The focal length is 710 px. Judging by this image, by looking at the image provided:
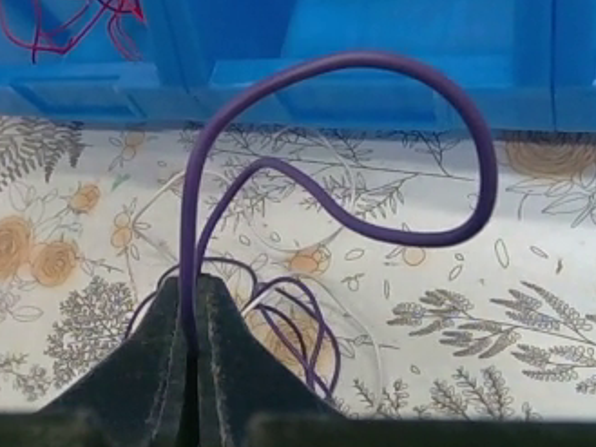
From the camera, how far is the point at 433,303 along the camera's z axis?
0.985ft

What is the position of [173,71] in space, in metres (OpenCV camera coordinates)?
(-0.057, -0.069, 0.317)

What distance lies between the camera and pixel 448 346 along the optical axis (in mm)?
291

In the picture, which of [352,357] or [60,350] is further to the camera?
[60,350]

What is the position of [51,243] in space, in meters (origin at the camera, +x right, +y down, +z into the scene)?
(-0.136, 0.011, 0.381)

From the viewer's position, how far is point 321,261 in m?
0.324

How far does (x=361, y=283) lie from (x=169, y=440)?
24.9 cm

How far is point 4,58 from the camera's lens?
1.270ft

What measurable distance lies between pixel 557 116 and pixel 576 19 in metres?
0.043

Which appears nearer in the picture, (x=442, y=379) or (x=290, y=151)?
(x=442, y=379)

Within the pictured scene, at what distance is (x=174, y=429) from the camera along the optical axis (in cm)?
7.3

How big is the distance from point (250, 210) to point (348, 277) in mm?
62

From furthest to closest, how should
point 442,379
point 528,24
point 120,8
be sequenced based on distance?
point 120,8, point 442,379, point 528,24

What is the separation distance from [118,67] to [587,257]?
8.74 inches

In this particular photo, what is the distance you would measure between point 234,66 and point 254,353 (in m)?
0.232

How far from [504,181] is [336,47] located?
0.112 metres

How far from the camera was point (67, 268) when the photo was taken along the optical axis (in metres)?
0.370

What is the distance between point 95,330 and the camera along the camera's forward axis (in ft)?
1.143

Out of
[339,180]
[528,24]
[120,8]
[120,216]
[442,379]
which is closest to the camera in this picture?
[528,24]

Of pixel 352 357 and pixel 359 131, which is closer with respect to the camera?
pixel 352 357

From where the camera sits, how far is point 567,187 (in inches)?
11.90

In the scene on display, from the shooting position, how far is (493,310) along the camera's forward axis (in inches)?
11.47

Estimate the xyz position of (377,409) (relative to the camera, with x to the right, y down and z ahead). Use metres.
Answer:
(0.031, 0.074, 0.290)
